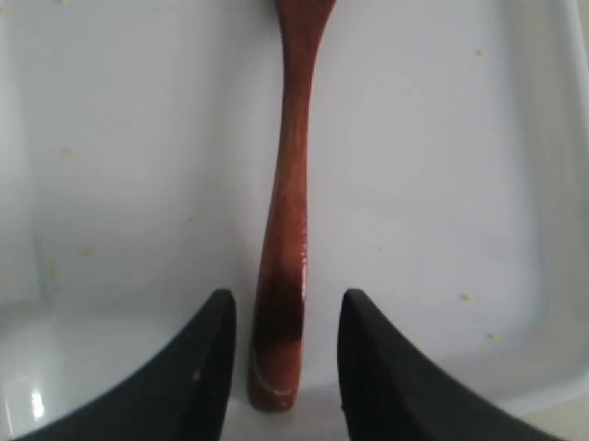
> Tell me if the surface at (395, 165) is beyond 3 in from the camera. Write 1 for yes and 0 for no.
1
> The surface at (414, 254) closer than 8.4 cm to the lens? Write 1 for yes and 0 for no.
0
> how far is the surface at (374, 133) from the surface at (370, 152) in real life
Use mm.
6 mm
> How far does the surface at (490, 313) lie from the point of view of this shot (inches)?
6.1 in
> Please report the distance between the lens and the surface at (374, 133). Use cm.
15.0 cm
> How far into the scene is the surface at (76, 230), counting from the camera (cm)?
13.3 cm
